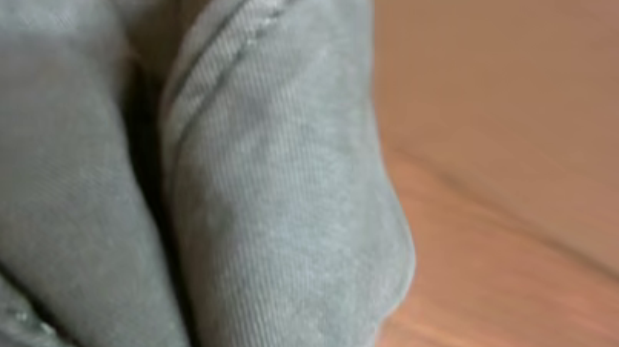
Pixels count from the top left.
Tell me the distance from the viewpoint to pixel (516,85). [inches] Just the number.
14.3
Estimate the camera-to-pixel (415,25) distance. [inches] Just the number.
13.3
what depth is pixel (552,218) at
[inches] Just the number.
21.1
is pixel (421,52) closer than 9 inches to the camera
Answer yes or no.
no
